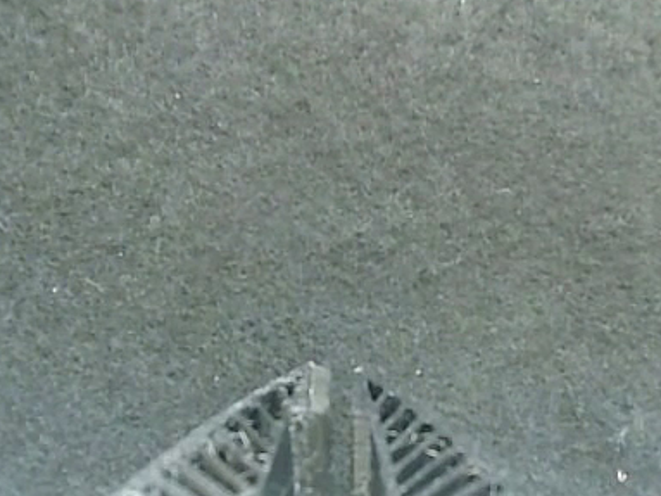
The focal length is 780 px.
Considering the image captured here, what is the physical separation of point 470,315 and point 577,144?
4.2 cm

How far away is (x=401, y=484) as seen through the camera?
10.1 cm

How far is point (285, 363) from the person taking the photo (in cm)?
14.0

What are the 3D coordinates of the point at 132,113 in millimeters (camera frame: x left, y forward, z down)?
(38, 152, -26)

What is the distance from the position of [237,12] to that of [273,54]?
0.012 meters

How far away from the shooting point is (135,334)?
0.143 meters

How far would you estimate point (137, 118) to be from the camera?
0.152 metres

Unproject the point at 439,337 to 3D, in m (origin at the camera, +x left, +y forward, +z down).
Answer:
(-0.020, 0.140, 0.016)

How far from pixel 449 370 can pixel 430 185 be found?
0.123 ft

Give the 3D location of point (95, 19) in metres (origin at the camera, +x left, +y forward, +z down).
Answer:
(0.046, 0.157, -0.045)

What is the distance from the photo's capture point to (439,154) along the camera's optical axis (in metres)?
0.155

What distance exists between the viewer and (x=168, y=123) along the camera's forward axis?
0.496ft

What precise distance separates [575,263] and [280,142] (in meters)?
0.060

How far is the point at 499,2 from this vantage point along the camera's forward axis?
15.9 cm

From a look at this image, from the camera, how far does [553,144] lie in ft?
0.505

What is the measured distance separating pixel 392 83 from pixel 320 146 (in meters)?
0.020

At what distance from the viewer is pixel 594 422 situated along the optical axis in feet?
0.460
